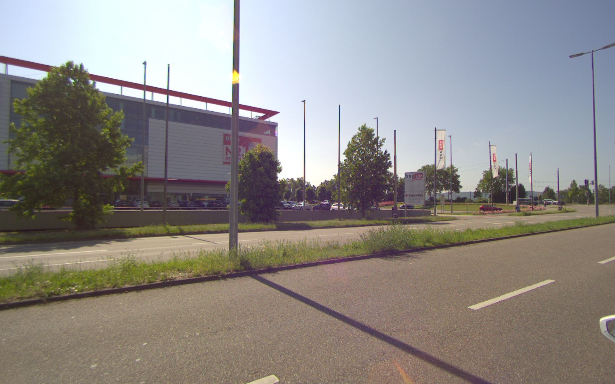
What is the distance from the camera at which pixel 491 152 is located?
51.5 m

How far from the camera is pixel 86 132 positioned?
19.0 metres

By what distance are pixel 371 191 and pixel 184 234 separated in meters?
21.9

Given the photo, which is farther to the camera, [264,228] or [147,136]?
[147,136]

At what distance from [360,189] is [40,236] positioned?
25613 millimetres

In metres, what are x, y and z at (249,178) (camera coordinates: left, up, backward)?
(5.09, 1.29, -26.39)

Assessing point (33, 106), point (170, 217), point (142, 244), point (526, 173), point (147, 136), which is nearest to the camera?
point (142, 244)

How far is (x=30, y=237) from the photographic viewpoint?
14672 mm

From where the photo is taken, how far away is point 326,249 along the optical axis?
321 inches

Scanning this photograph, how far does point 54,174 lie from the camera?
1773 centimetres

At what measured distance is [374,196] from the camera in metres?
34.7

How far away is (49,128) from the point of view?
18873 millimetres

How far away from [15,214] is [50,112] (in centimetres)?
913

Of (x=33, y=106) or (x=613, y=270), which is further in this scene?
(x=33, y=106)

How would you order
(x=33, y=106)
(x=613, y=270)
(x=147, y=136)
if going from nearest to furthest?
(x=613, y=270), (x=33, y=106), (x=147, y=136)

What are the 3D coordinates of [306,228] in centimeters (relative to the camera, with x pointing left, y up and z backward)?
(22, -212, -2045)

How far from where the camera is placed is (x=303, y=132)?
3817cm

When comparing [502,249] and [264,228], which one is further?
[264,228]

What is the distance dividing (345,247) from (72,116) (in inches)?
762

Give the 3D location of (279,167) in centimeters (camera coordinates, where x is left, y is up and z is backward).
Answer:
(270, 233, -2835)

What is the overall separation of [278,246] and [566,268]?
635cm

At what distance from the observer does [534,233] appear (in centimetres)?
1314

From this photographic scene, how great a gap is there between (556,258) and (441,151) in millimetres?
36349
